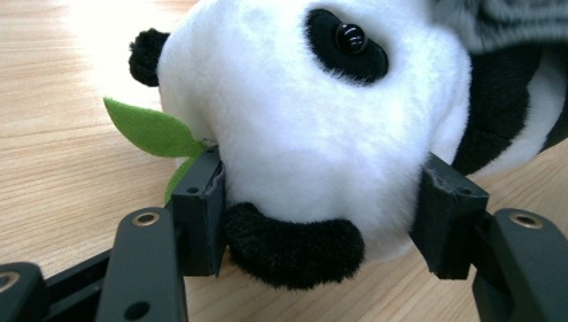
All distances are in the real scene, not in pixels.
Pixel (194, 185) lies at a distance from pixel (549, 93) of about 13cm.
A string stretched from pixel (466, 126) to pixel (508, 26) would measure 4cm.
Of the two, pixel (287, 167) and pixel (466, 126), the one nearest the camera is pixel (287, 167).
